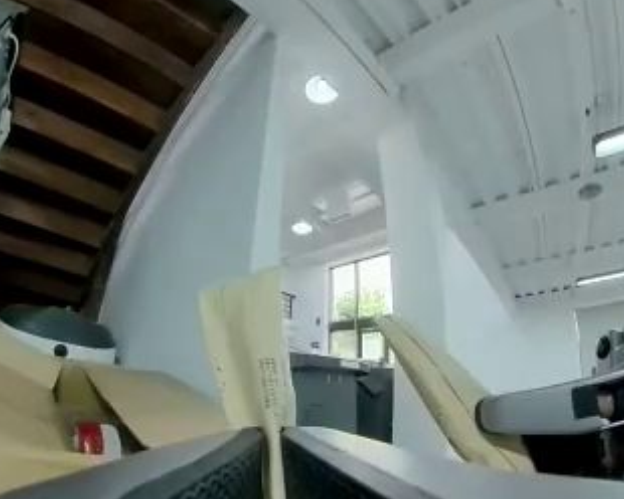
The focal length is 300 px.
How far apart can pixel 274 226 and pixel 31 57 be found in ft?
4.614

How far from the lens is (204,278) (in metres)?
0.930

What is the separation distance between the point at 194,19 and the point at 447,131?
1.827 meters

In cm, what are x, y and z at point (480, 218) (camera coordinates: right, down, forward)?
(171.4, -33.7, 300.2)

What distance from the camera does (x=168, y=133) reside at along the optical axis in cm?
139.8

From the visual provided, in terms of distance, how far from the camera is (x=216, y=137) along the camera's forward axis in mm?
1307

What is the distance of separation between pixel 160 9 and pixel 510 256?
4.630 metres

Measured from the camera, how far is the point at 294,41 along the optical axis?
51.45 inches

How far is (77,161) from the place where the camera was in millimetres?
1363

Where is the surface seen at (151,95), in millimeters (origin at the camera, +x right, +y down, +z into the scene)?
(-797, -825, 1370)

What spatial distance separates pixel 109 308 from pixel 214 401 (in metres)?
1.500

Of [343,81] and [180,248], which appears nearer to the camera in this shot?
[180,248]

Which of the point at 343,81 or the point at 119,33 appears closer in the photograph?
the point at 119,33

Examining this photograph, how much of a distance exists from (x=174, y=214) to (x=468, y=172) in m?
2.409

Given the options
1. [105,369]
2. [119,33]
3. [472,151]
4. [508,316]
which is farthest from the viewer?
[508,316]

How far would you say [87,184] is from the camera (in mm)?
1433

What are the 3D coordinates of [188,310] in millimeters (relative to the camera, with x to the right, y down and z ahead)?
(-407, 201, 932)

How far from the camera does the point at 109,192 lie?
1532 mm

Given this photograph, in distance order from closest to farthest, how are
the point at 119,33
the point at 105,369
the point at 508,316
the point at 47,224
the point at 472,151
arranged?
the point at 105,369
the point at 119,33
the point at 47,224
the point at 472,151
the point at 508,316

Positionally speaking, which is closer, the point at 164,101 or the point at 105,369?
the point at 105,369

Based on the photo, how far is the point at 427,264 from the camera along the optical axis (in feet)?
4.548

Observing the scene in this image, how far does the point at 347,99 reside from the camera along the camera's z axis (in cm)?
162.0

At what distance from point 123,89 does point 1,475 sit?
1667 millimetres
